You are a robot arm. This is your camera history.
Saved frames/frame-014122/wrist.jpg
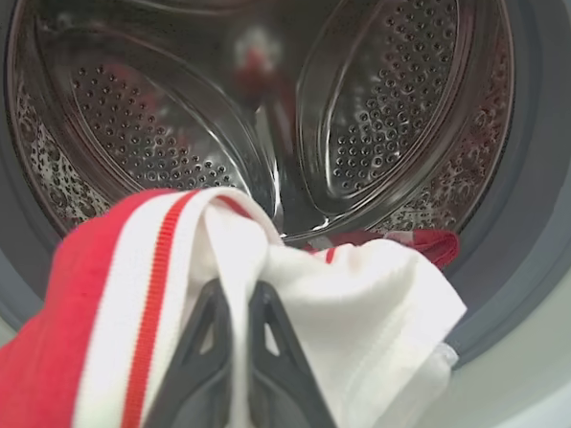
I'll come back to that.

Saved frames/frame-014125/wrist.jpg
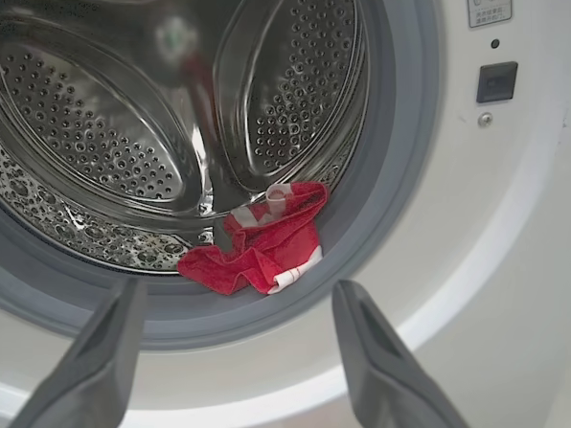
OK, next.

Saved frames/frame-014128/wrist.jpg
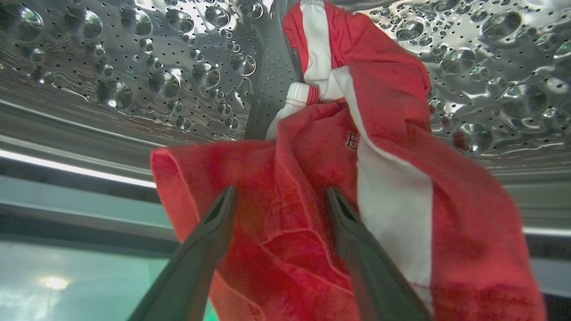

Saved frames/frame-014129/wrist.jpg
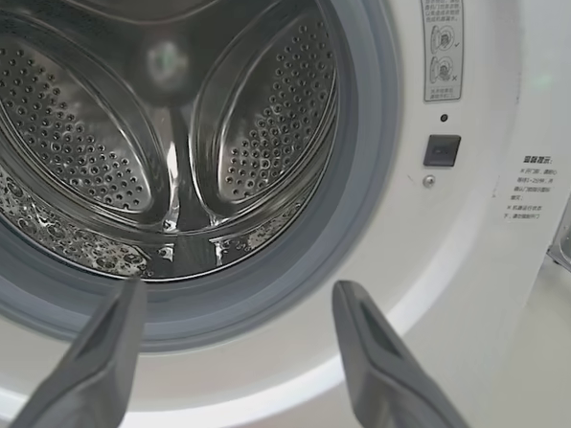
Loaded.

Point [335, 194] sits 30.8 centimetres from the camera.
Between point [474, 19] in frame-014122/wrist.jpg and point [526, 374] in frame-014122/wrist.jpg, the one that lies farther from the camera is point [474, 19] in frame-014122/wrist.jpg.
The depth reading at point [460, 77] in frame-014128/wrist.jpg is 20.1 centimetres.
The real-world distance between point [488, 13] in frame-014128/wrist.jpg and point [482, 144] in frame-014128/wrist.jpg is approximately 11.7 centimetres.
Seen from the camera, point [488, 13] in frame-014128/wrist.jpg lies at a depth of 18.1 centimetres.
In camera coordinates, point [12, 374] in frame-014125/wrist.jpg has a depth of 31.0 centimetres.
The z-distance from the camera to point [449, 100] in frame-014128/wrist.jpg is 20.8 centimetres.
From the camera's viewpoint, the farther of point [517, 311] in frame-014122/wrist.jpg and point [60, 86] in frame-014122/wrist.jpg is point [60, 86] in frame-014122/wrist.jpg.
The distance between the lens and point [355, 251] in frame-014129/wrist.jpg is 33.2 centimetres.
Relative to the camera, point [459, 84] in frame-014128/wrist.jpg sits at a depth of 20.2 centimetres.
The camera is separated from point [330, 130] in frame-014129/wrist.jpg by 30.0 centimetres.
